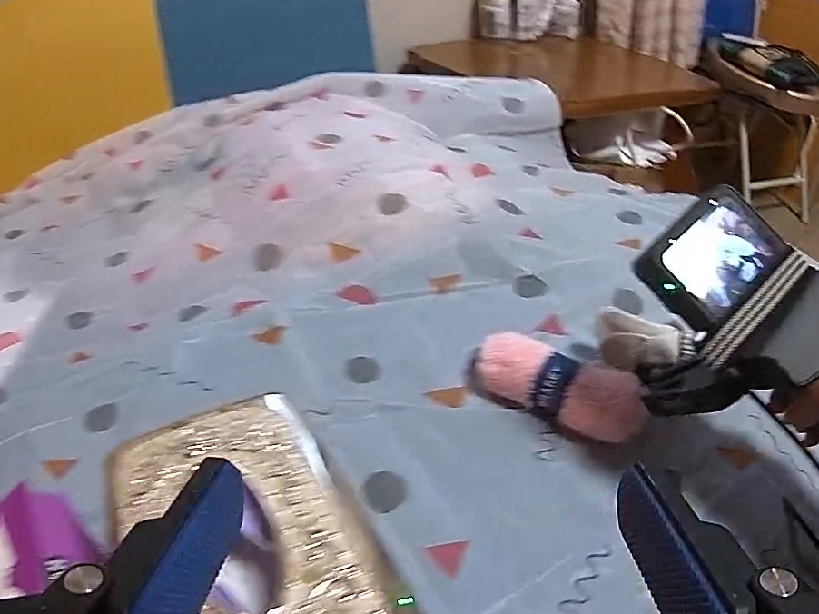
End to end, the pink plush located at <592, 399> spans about 5.2 in.
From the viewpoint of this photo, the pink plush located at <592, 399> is 14.9 in away.
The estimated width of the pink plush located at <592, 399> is 1.9 in.
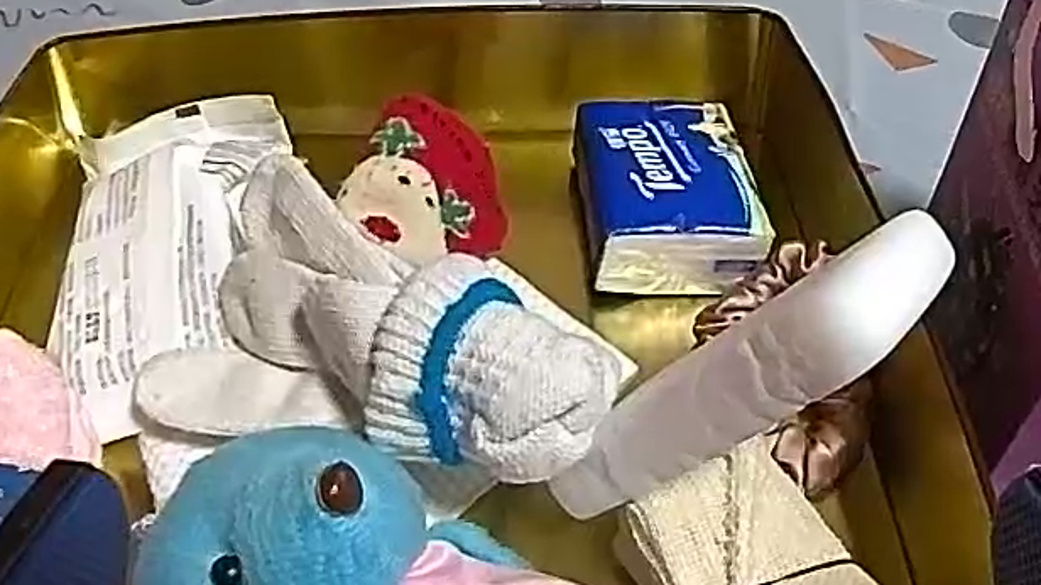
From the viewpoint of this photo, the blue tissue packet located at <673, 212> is 12.4 in away.
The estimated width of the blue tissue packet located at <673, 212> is 2.2 in.
